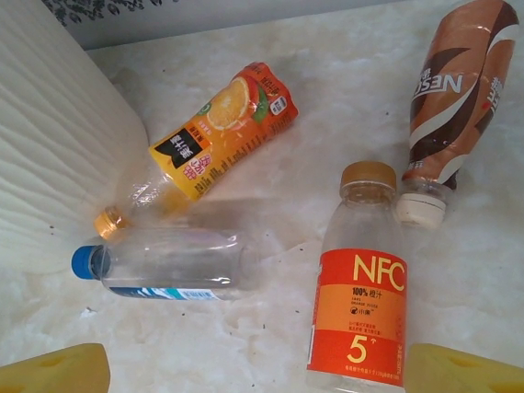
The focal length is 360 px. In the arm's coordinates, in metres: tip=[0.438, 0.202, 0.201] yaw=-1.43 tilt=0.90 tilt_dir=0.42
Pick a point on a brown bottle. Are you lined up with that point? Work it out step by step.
Brown bottle: at (457, 92)
Going straight down, the gripper lands at: (329, 370)
Gap right in the image: about 0.099 m
Gap up in the image: about 0.174 m
Image right, in the arm's axes = (cos(yaw), sin(yaw)) = (cos(-1.43), sin(-1.43)) = (0.140, -0.990)
Image up, in the arm's axes = (-sin(yaw), cos(yaw)) = (0.990, 0.140)
Move = gap right * image right + gap up * image up = 0.099 * (0.140, -0.990) + 0.174 * (0.990, 0.140) = (0.186, -0.074) m
New position = tip + move = (0.438, 0.202) + (0.186, -0.074) = (0.624, 0.128) m
Length of the move = sqrt(0.186^2 + (-0.074)^2) = 0.200 m
Lined up (within 0.02 m)? 0.200 >= 0.02, so no
